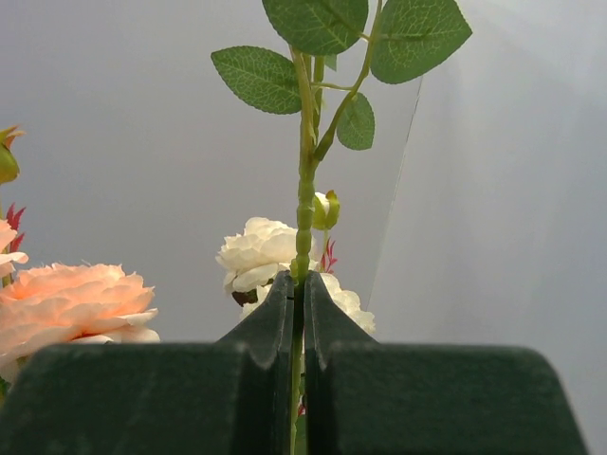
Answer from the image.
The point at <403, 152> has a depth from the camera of 56.4cm.
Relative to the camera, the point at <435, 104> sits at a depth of 51.5cm.
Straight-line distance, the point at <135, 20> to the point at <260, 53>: 39.4cm.
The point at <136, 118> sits 43.8cm from the camera.
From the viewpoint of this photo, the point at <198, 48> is 44.5cm away.
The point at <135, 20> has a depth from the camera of 41.9cm.
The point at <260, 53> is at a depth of 12.0cm.
